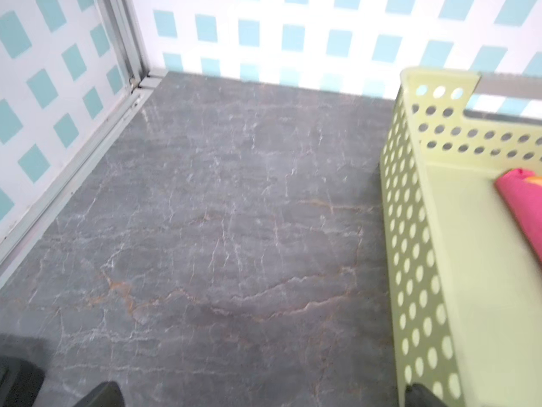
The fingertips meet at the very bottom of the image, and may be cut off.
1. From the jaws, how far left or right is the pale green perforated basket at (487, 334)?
Right 15.8 cm
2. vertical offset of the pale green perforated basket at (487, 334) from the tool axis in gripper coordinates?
Down 5.7 cm
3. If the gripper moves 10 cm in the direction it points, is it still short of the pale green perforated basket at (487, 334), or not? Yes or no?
No
